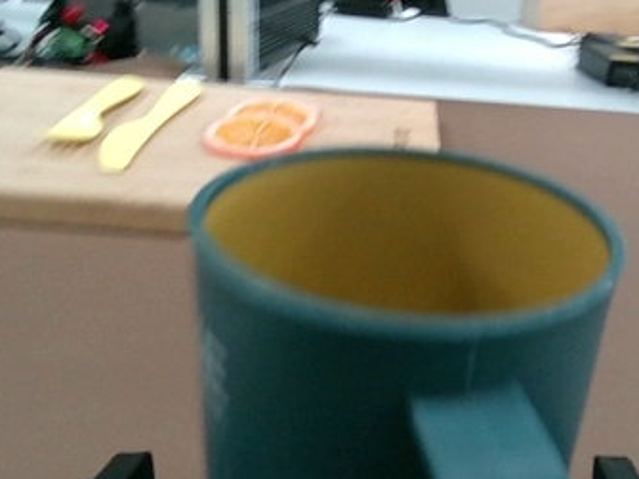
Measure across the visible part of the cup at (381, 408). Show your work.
True size ≈ 6.3 cm
Endpoints: (206, 408), (582, 408)
Size in the image = 582 − 206 = 376 px
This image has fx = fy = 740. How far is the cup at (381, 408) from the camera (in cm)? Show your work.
Distance = focal length × true size ÷ size in the image = 740 × 6.3 ÷ 376 = 12.4 cm
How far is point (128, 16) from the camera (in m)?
0.775
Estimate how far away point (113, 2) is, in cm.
78.2
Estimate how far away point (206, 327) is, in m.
0.120
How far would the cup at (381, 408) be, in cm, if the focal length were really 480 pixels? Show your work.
Distance = focal length × true size ÷ size in the image = 480 × 6.3 ÷ 376 = 8.0 cm
